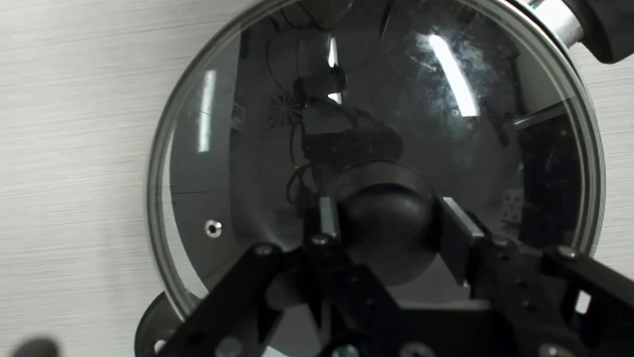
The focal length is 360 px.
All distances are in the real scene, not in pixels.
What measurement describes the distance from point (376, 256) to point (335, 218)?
0.091 feet

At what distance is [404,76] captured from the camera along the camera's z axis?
0.20m

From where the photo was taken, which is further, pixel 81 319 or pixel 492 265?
pixel 81 319

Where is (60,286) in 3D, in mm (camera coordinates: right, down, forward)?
(-249, 103, 351)

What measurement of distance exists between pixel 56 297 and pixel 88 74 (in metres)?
0.22

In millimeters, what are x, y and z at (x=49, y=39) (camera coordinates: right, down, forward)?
(-226, -118, 306)

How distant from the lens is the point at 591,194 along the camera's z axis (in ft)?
0.67

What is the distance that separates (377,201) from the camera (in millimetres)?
155

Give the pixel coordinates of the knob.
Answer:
(389,223)

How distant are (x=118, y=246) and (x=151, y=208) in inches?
6.52

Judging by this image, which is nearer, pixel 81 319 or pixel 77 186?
pixel 77 186

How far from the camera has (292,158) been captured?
0.21m

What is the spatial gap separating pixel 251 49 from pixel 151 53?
0.510 feet

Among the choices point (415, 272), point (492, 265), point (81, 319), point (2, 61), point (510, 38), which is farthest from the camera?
point (81, 319)

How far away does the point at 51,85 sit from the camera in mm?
313

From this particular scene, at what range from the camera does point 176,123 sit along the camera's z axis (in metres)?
0.20

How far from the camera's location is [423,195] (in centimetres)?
16.0

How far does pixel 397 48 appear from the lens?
0.20 m
